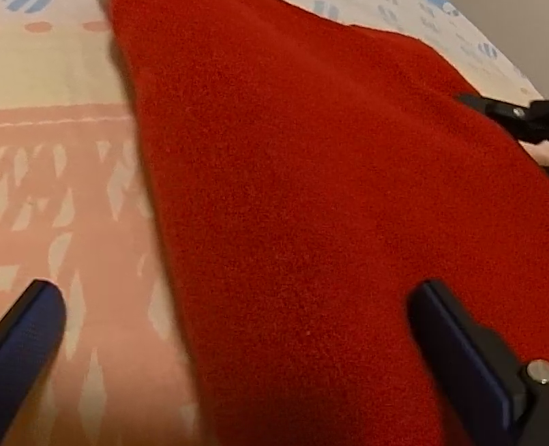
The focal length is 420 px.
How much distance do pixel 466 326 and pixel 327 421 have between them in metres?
0.040

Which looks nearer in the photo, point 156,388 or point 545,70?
point 156,388

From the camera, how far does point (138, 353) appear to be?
112 millimetres

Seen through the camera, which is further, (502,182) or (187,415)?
(502,182)

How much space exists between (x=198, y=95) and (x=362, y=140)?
0.193ft

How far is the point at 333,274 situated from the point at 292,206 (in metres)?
0.022

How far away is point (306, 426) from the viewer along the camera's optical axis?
92mm

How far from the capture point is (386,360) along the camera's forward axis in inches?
3.84

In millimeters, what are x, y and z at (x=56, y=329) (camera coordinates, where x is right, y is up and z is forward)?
(-59, -31, 102)

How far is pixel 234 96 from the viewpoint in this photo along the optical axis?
12.9 cm

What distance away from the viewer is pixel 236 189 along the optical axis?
0.385ft

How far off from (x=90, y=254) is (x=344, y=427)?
0.090 m

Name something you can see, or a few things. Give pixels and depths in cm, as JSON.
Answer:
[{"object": "red knitted garment", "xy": [314, 176], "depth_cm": 12.1}]

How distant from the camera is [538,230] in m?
0.150

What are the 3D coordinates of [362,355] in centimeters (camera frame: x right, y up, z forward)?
(2.2, -3.3, 9.7)

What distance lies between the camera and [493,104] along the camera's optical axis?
0.635ft

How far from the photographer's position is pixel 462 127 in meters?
0.176

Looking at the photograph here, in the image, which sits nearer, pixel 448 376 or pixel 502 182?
pixel 448 376
